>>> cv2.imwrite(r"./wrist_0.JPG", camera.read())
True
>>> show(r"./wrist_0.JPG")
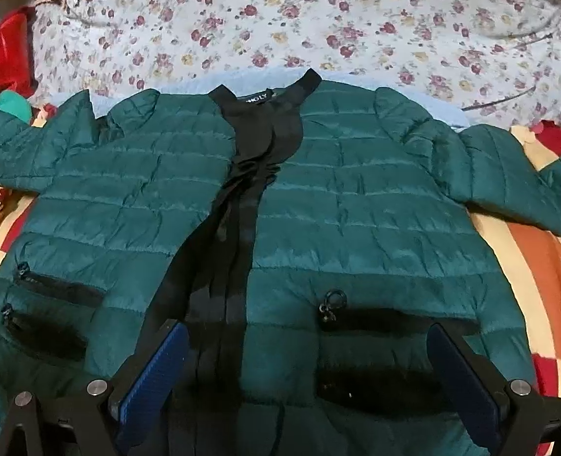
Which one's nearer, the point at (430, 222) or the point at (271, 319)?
The point at (271, 319).
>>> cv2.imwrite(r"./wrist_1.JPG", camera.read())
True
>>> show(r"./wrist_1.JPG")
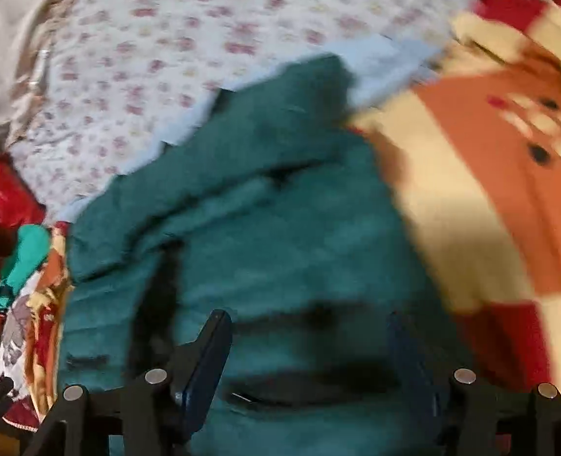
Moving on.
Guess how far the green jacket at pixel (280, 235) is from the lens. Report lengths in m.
0.236 meters.
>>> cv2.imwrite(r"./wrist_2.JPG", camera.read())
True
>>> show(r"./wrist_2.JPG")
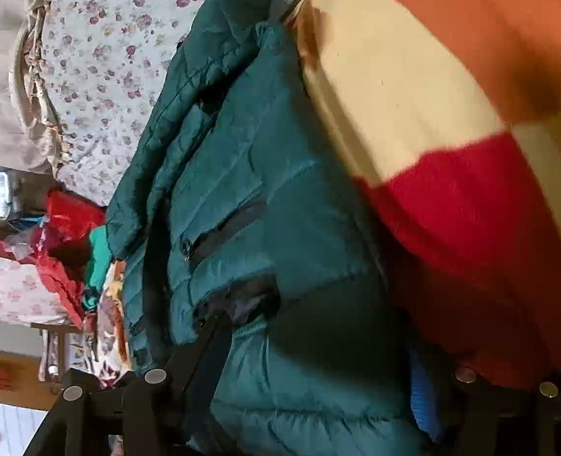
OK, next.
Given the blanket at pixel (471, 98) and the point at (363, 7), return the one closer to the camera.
The blanket at pixel (471, 98).
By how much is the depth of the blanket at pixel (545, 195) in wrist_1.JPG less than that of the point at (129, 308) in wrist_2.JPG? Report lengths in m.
0.251 meters.
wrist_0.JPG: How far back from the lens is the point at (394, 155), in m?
0.307 meters.
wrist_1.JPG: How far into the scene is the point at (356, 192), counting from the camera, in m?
0.223 meters.
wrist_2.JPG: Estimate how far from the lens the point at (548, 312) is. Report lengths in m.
0.068 meters.
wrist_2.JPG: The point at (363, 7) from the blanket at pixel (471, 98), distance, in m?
0.119 meters.
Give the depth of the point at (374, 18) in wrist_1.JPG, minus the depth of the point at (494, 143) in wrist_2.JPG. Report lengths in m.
0.310 meters.
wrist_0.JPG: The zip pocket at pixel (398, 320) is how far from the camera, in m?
0.173 meters.
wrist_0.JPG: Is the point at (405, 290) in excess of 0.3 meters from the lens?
No.
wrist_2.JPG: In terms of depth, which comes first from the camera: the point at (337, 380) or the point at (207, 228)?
The point at (337, 380).
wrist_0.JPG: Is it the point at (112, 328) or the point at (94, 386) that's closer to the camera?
The point at (94, 386).
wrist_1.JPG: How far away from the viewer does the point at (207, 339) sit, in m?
0.089 meters.
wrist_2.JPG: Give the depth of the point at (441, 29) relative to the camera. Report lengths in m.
0.104 meters.
